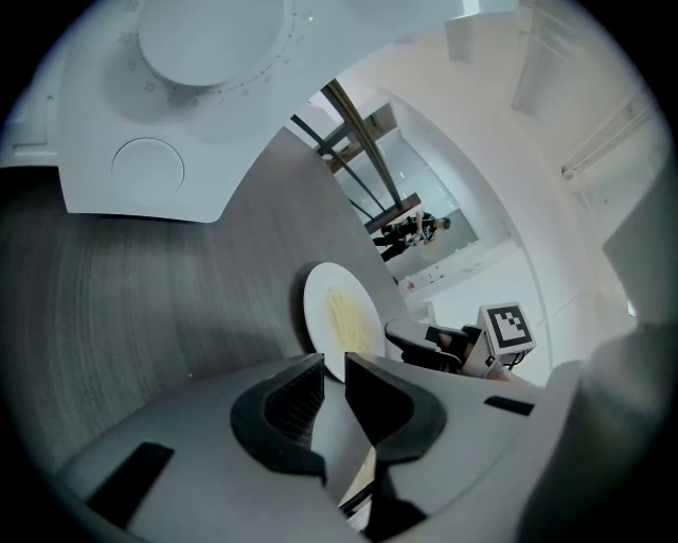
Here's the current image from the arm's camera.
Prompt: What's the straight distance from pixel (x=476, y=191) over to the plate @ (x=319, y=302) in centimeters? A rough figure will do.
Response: 351 cm

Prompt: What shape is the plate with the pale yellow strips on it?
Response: The plate is round.

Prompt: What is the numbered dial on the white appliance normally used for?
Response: choosing a setting

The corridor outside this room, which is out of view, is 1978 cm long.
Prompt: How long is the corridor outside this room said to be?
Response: The corridor is said to be 1978 cm long.

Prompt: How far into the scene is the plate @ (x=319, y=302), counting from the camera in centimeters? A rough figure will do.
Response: 18 cm

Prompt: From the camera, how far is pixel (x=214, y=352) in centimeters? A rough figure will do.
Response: 8 cm

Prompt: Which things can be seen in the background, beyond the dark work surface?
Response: a person, brown beams, white walls

